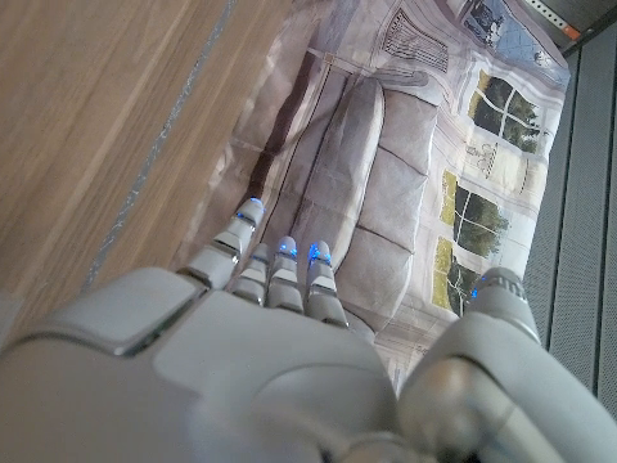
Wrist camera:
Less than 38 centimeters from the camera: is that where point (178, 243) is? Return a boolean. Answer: false
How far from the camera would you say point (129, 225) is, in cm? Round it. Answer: around 33 centimeters
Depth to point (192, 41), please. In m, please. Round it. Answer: around 0.31 meters
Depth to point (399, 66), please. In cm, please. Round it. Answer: around 73 centimeters
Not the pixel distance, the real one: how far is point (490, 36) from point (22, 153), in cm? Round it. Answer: around 112 centimeters
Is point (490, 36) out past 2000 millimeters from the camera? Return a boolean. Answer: false
